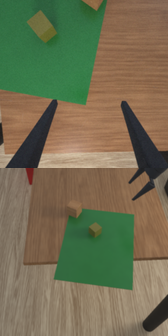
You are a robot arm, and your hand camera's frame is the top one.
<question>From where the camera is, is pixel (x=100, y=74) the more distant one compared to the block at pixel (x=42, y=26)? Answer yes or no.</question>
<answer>yes</answer>
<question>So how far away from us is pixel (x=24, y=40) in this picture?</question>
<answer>The depth is 309 mm.</answer>
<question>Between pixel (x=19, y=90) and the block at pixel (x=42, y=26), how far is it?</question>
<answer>The distance is about 196 mm.</answer>
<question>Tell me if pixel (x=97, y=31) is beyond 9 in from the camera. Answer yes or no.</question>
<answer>yes</answer>
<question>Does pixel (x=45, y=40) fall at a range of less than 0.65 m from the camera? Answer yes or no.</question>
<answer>yes</answer>
